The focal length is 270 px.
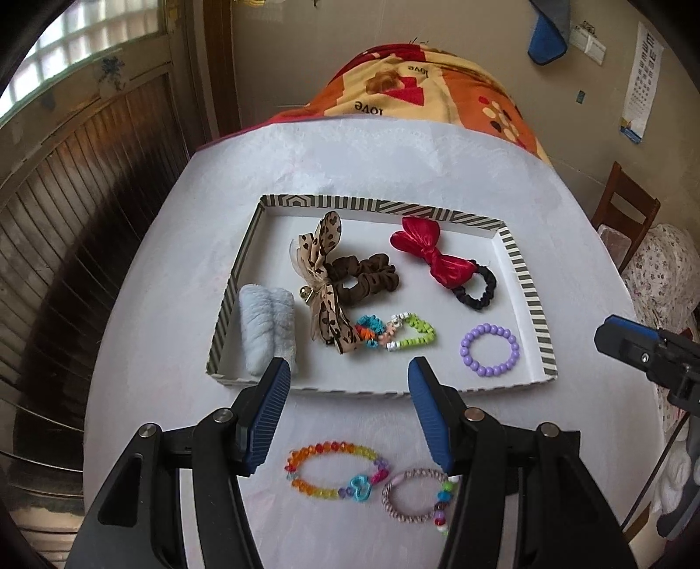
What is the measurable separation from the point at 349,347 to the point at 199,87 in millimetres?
689

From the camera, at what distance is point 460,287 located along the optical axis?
11.04 inches

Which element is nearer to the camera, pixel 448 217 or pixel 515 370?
pixel 515 370

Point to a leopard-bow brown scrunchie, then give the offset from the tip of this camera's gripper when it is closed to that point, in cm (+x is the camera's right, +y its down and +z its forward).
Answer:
(350, 280), offset (0.1, -4.8, 15.1)

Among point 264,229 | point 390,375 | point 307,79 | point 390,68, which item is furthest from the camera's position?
point 307,79

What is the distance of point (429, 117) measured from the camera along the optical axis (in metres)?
0.39

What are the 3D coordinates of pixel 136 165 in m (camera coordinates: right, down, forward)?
(-0.399, -0.239, 0.341)

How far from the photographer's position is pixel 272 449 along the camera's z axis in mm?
189

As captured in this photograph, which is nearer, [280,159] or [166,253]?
[166,253]

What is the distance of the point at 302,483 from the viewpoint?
173mm

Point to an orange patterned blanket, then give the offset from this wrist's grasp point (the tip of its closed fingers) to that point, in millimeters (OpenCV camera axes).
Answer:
[438, 88], offset (191, -478, 303)

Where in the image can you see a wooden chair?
(626,215)

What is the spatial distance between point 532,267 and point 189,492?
0.49 meters

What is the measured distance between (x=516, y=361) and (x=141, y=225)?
0.64m

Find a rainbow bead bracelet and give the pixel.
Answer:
[333, 475]

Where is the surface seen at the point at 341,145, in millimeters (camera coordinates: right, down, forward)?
(-13, -226, 368)

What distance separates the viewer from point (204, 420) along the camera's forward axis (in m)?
0.07

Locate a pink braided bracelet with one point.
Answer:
[416, 497]

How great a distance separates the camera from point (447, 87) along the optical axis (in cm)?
44.7

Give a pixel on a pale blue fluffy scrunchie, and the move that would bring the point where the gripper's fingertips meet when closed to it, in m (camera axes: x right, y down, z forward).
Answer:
(267, 331), offset (-0.065, -0.005, 0.075)

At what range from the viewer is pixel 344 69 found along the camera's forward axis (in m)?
0.48

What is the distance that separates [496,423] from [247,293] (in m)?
0.20

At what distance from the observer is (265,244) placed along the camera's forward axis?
304 millimetres
